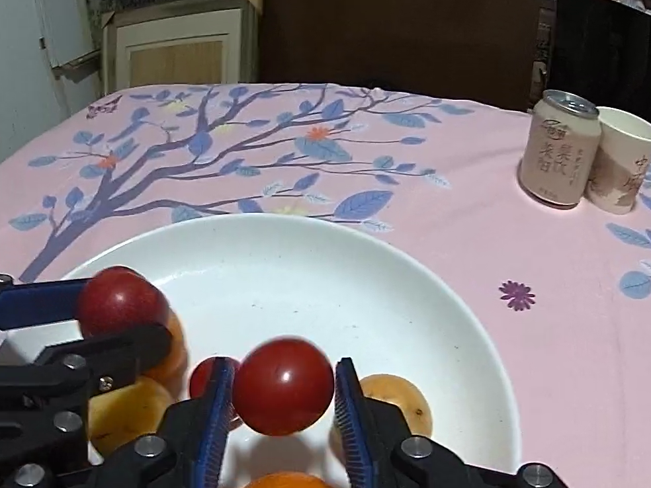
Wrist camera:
**Reading the photo left to right like a line of English text, do you come to the paper cup after or before the photo's centre?**
after

**If you listed the objects in the order a Hebrew reader scans a line, which comes first, the paper cup or the red tomato located at column 284, row 385?**
the paper cup

**Suppose scene points in front of the lens get negative z values. Which object's z is the maximum of the two, the paper cup or the red tomato located at column 284, row 385?**
the red tomato

**If an editor dragged the two together until they overlapped, respecting occlusion by depth, which of the paper cup or the red tomato located at column 284, row 385 would get covered?**
the paper cup

